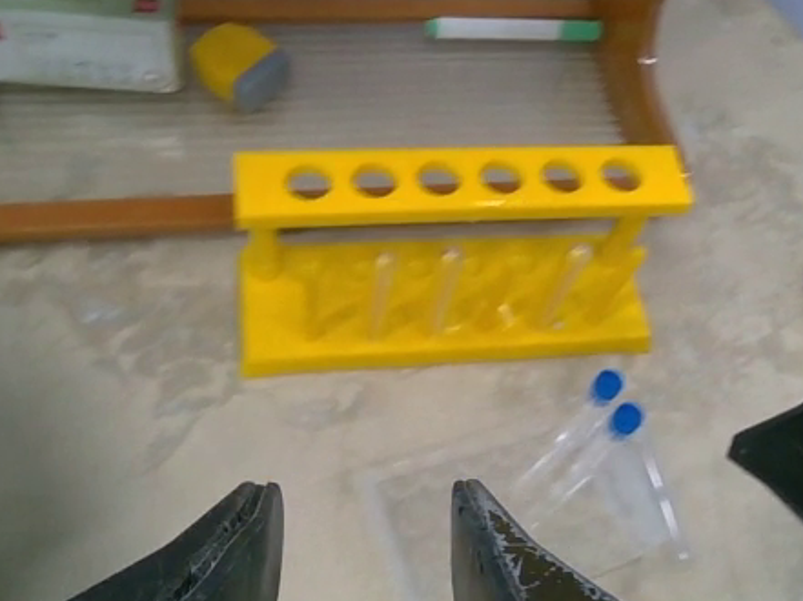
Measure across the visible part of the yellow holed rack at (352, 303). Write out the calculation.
Actual span: about 11.3 cm
Edge pixels: (461, 149), (468, 360)
Span in pixels = sqrt((468 - 461)^2 + (360 - 149)^2) = 211 px
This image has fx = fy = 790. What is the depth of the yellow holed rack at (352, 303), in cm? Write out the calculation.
Depth = focal length * actual span / span in pixels = 790 * 11.3 / 211 = 42.3 cm
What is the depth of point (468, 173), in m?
0.39
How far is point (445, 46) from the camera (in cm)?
53.8
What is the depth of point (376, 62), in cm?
52.3
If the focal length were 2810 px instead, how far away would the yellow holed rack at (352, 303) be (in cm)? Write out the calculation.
Depth = focal length * actual span / span in pixels = 2810 * 11.3 / 211 = 150.5 cm
